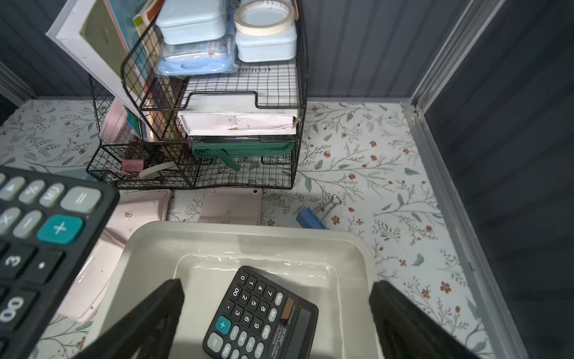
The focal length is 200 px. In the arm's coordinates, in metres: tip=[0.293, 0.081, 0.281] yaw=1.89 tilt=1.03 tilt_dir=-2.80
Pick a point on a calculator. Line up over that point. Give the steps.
Calculator: at (264, 323)
Spot straight below the gripper: (285, 306)
Offset right in the picture ≈ -0.031 m
Offset up in the picture ≈ -0.020 m
Picture right, in the arm's axes = (cos(yaw), sin(yaw)) = (cos(1.89), sin(1.89)) = (-0.314, 0.949)
Picture up, in the arm's axes = (-sin(yaw), cos(yaw)) = (-0.949, -0.314)
Move = offset right × picture right + offset up × picture up = -0.031 × (-0.314, 0.949) + (-0.020) × (-0.949, -0.314) = (0.029, -0.023) m
New position = tip + move = (0.293, 0.081) + (0.029, -0.023) = (0.322, 0.058) m
Length of the move = √(0.029² + (-0.023)²) = 0.037 m
Lined up before the move (within 0.02 m)? 0.037 ≥ 0.02, so no
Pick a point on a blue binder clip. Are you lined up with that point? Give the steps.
Blue binder clip: at (308, 218)
Spot straight below the gripper: (285, 306)
Offset right in the picture ≈ 0.045 m
Offset up in the picture ≈ 0.135 m
Picture right, in the arm's axes = (cos(yaw), sin(yaw)) = (cos(1.89), sin(1.89)) = (-0.314, 0.949)
Picture up, in the arm's axes = (-sin(yaw), cos(yaw)) = (-0.949, -0.314)
Move = offset right × picture right + offset up × picture up = 0.045 × (-0.314, 0.949) + 0.135 × (-0.949, -0.314) = (-0.142, 0.000) m
New position = tip + move = (0.293, 0.081) + (-0.142, 0.000) = (0.151, 0.081) m
Length of the move = √((-0.142)² + 0.000²) = 0.142 m
Lined up (within 0.02 m)? 0.142 ≥ 0.02, so no
